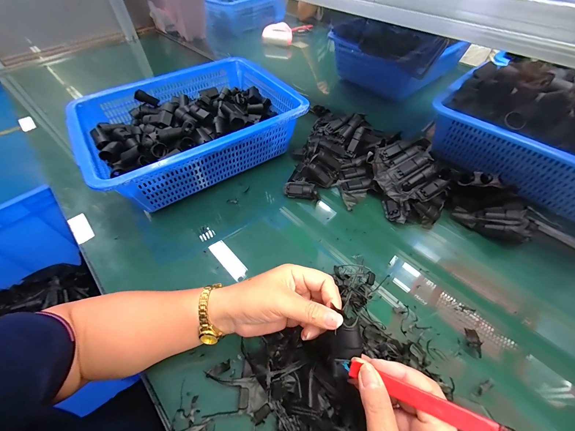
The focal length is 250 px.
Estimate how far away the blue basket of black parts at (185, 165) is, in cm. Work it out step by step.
Edges: (77, 165), (307, 100)
True size ≈ 49.7 cm
Size in pixels = sqrt((307 - 77)^2 + (165 - 100)^2) = 239 px
Distance from the camera = focal length * true size / size in pixels = 250 * 49.7 / 239 = 52.0 cm
